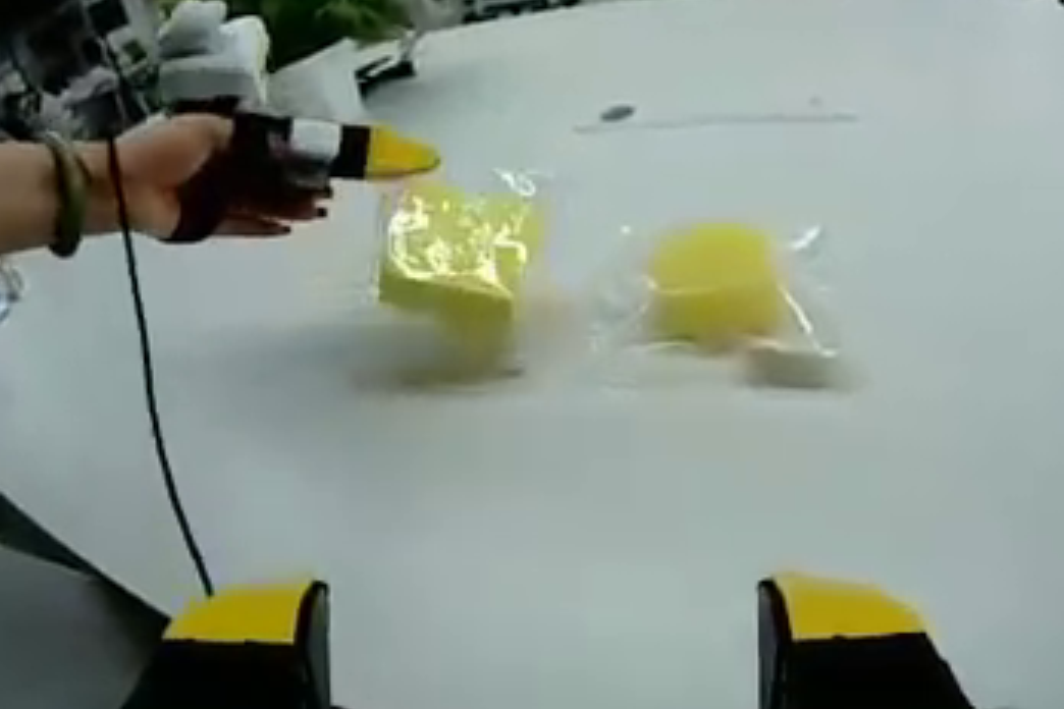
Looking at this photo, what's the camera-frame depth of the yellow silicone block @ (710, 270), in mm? 361 millimetres
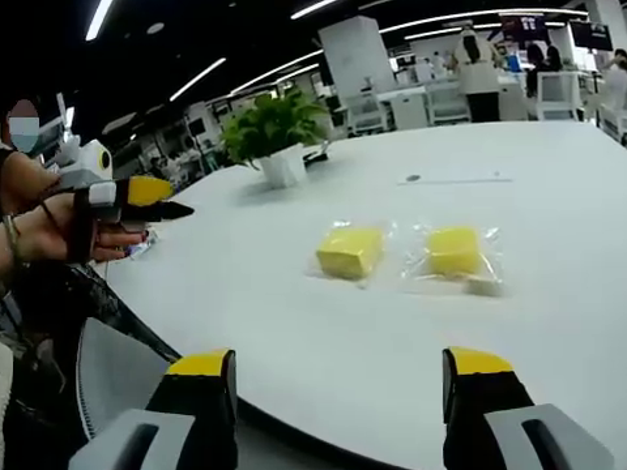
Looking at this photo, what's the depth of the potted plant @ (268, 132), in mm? 771 millimetres
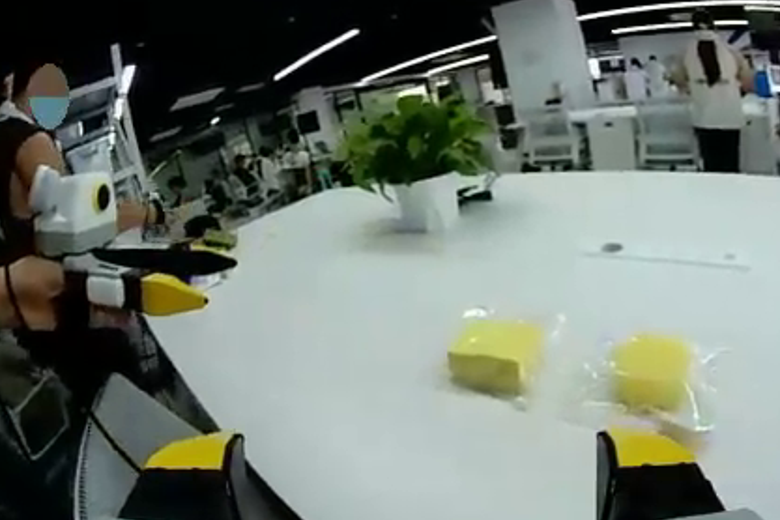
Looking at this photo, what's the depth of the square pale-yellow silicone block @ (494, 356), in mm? 382 millimetres
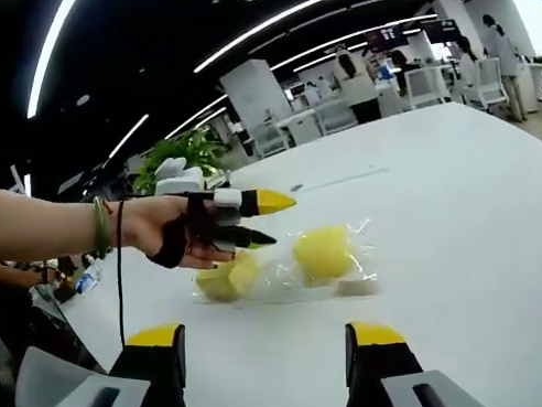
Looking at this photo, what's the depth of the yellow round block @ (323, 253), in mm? 282 millimetres
